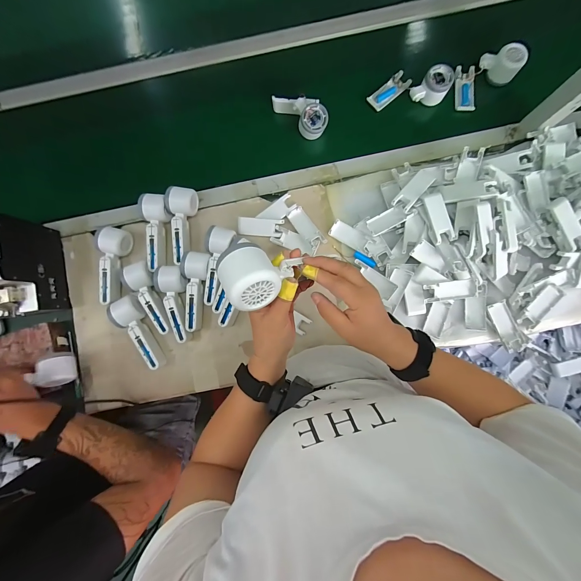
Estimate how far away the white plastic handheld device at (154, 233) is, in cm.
61.1
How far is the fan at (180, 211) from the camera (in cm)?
60.9
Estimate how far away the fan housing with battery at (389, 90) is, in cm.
63.6
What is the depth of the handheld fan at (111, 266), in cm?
61.5
